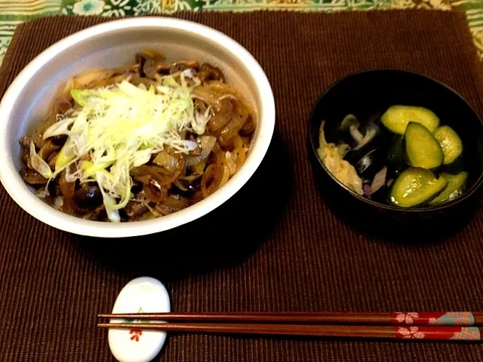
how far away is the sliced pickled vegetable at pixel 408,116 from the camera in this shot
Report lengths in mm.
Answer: The depth is 447 mm.
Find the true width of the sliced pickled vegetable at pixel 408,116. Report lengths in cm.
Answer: The sliced pickled vegetable at pixel 408,116: about 1.9 cm.
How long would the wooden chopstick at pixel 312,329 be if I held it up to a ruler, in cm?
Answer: 21.8 cm, roughly.
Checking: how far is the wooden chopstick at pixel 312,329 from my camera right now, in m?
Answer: Looks like 0.384 m.
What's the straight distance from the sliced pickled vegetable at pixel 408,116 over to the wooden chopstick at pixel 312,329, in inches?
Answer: I'd say 6.2 in.
